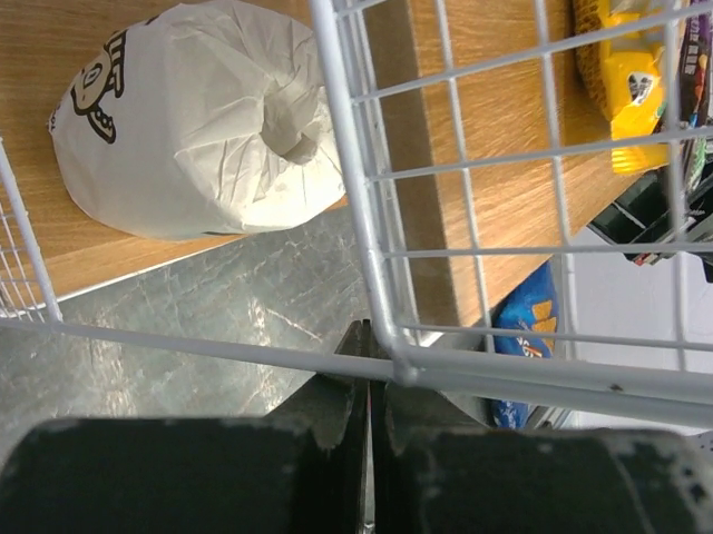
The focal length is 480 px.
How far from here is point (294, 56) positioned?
0.187 meters

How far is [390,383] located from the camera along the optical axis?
95 mm

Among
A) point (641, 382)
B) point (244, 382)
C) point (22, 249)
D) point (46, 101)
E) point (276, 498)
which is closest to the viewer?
point (276, 498)

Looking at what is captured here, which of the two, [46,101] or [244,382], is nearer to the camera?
[46,101]

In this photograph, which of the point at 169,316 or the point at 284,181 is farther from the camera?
the point at 169,316

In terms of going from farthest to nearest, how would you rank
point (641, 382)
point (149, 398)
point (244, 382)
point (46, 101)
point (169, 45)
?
point (244, 382) > point (149, 398) > point (46, 101) > point (169, 45) > point (641, 382)

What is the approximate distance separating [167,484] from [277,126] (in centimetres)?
17.9

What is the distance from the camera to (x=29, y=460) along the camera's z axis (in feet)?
0.105

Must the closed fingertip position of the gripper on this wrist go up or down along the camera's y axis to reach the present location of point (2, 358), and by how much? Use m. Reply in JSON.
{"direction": "down", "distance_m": 0.026}

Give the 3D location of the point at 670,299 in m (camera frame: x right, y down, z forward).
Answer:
(0.601, 0.063, 0.892)

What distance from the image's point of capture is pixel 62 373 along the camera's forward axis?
261 mm

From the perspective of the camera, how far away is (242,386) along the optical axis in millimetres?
351

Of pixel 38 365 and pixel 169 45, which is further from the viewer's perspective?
pixel 38 365

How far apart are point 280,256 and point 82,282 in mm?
148

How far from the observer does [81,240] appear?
258 mm

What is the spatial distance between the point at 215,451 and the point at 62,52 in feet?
0.961

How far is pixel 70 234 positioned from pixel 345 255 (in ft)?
0.764

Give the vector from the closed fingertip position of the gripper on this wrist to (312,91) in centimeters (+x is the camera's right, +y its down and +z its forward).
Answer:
(-2.1, -8.7, 3.9)

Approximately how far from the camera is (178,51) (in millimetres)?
170

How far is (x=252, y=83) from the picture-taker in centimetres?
17.5

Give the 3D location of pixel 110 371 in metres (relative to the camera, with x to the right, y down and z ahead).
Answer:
(-0.141, 0.060, 0.280)

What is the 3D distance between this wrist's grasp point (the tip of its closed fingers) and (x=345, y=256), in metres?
0.293

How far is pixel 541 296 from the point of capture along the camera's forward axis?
2.460ft

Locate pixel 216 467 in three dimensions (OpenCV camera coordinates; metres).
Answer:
(-0.009, 0.013, 0.031)

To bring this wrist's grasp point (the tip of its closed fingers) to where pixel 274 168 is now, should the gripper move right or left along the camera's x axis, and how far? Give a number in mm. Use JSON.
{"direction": "left", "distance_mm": 35}

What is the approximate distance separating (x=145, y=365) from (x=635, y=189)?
350 mm

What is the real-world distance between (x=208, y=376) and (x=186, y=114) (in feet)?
0.686
